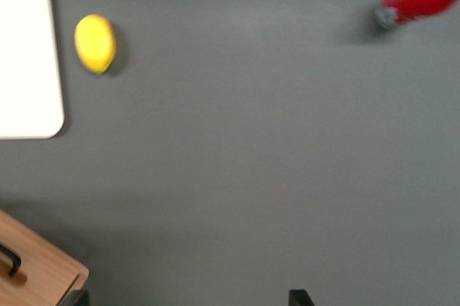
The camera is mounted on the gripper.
<question>Determine whether the yellow lemon located at [94, 37] is narrower than 2 inches.</question>
<answer>nope</answer>
<question>how far apart the handle located at [16, 260] and the yellow lemon located at [94, 37]
Round it.</question>
<answer>14 inches</answer>
